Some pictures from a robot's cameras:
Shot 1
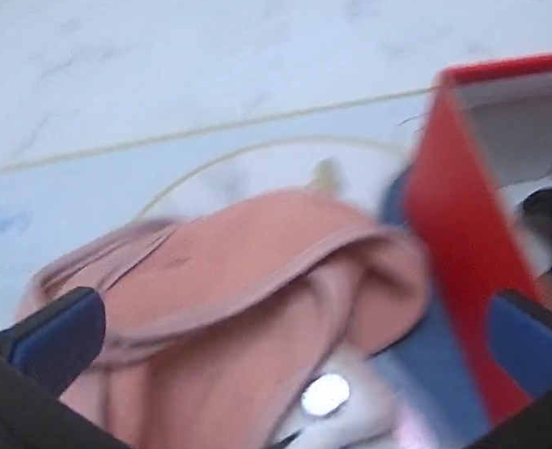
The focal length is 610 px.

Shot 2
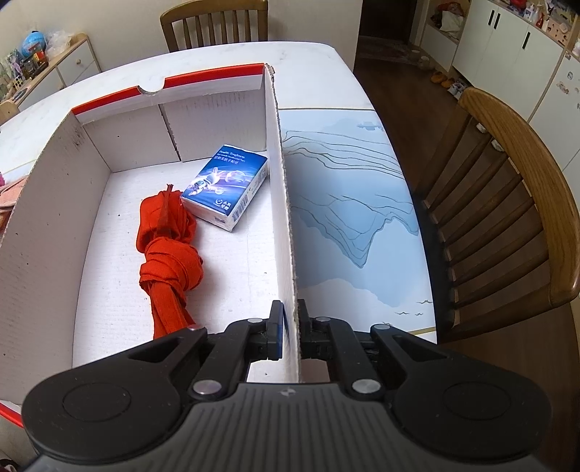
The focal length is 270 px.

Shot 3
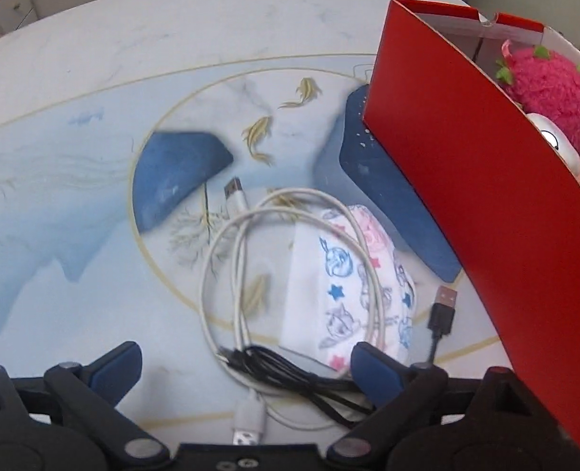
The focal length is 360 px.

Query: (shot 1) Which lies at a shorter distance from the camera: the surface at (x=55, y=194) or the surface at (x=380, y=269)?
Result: The surface at (x=380, y=269)
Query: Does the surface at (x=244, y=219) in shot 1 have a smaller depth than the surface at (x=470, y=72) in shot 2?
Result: Yes
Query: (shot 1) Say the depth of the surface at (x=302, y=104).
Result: 372 mm
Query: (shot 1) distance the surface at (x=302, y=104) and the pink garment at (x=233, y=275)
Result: 148 mm
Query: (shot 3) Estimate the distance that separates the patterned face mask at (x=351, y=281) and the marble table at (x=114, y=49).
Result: 342 mm
